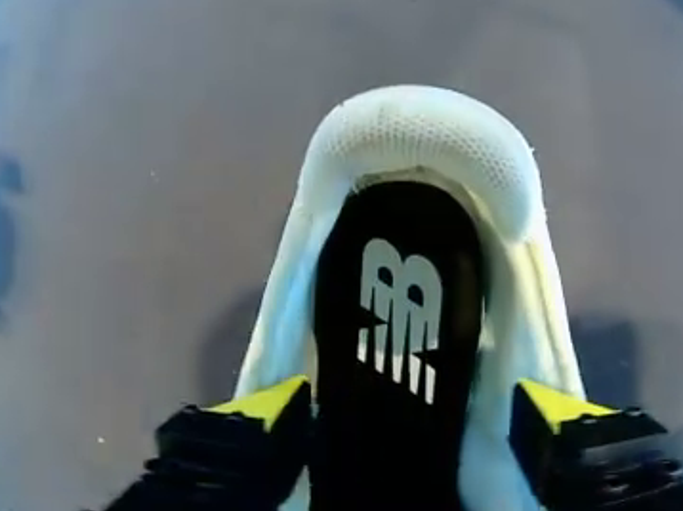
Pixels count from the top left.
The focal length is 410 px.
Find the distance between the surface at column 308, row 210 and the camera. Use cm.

about 9.5 cm

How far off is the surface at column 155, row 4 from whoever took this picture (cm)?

about 21.1 cm

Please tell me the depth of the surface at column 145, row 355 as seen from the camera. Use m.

about 0.200 m

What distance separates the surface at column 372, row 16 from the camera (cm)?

about 18.8 cm

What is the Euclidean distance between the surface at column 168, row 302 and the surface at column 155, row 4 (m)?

about 0.191 m

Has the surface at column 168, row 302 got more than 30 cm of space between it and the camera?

no

